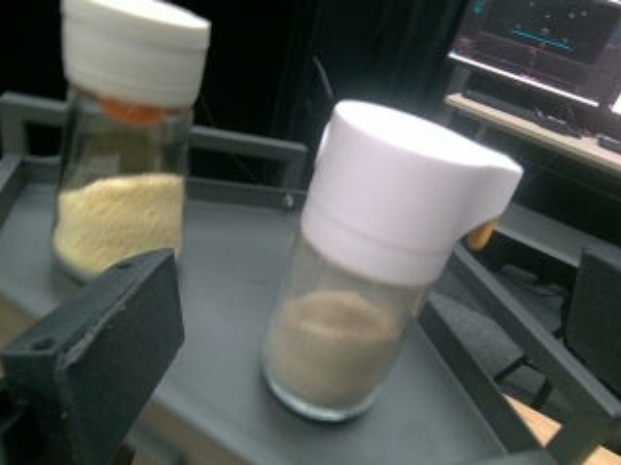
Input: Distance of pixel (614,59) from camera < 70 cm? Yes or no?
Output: No.
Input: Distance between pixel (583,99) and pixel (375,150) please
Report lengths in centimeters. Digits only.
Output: 147.4
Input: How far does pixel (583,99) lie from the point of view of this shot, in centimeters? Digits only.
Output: 130.5
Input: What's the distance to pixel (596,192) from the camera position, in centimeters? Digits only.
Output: 209.8
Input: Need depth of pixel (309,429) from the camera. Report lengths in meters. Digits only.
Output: 0.240
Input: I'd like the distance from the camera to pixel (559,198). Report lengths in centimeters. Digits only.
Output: 217.5
